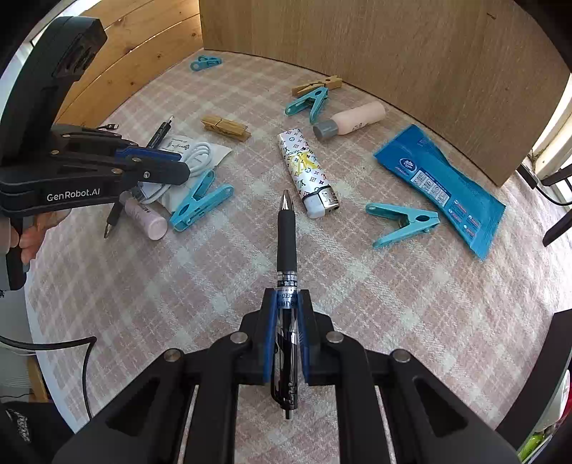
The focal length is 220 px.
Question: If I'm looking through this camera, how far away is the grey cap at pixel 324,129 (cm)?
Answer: 16.0

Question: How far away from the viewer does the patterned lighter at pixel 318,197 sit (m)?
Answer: 0.144

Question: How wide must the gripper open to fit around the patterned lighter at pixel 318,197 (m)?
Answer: 0.023

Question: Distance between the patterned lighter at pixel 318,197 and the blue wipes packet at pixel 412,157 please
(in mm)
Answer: 94

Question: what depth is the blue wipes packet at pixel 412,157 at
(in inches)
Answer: 6.1

